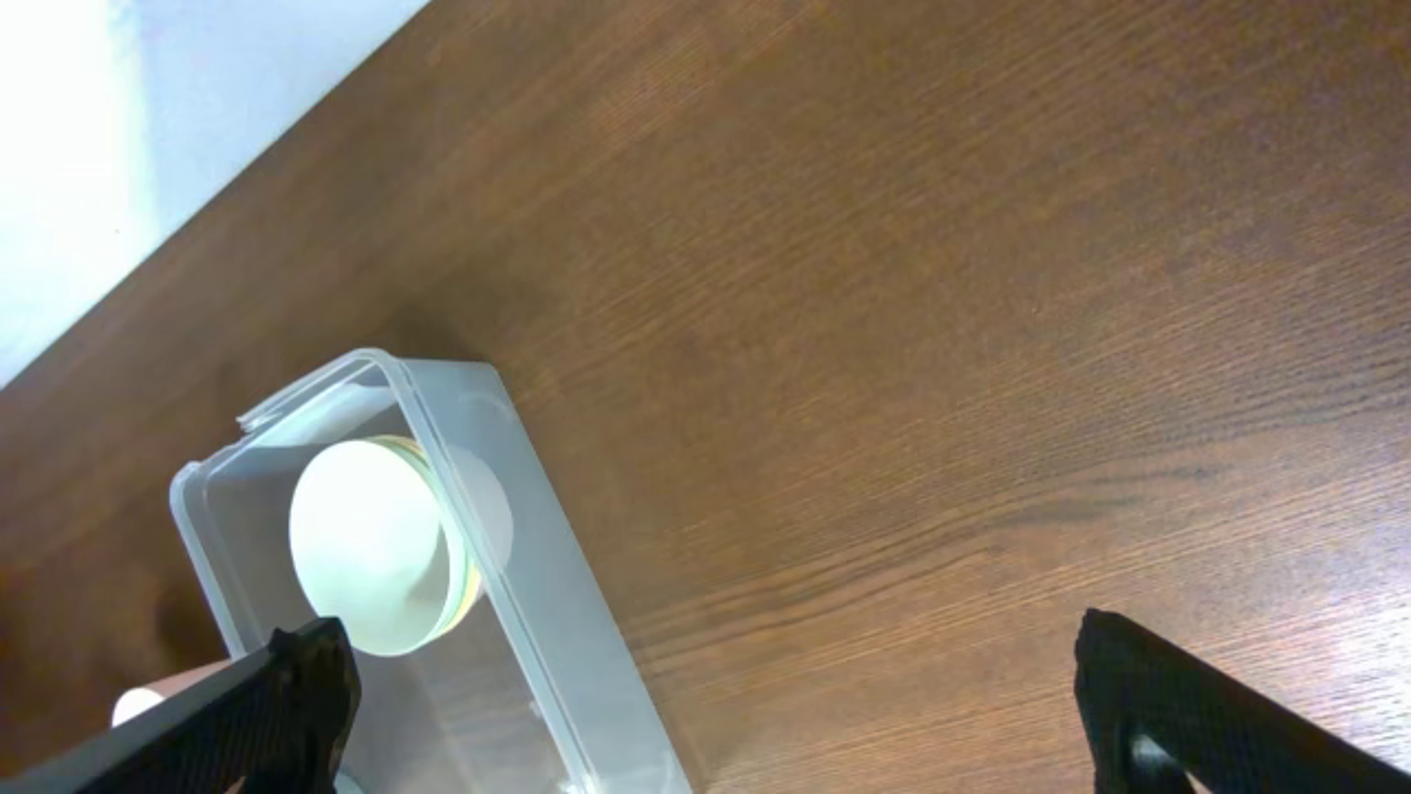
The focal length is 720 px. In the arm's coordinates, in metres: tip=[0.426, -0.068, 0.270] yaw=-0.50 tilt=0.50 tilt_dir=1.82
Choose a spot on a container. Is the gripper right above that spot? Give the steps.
Container: pixel (512, 709)
Where the gripper would land: (894, 428)
Offset right in the picture ≈ -0.232 m
Offset up in the picture ≈ -0.193 m
Picture right, in the arm's axes = (cos(yaw), sin(yaw)) = (cos(-0.50), sin(-0.50)) = (0.878, -0.479)
Picture up, in the arm's axes = (-sin(yaw), cos(yaw)) = (0.479, 0.878)
Move = offset right × picture right + offset up × picture up = -0.232 × (0.878, -0.479) + (-0.193) × (0.479, 0.878) = (-0.296, -0.058) m
Target = tip + move = (0.426, -0.068) + (-0.296, -0.058) = (0.130, -0.126) m
Distance to move = √((-0.296)² + (-0.058)²) = 0.302 m
Lined up (within 0.02 m)? 0.302 ≥ 0.02, so no
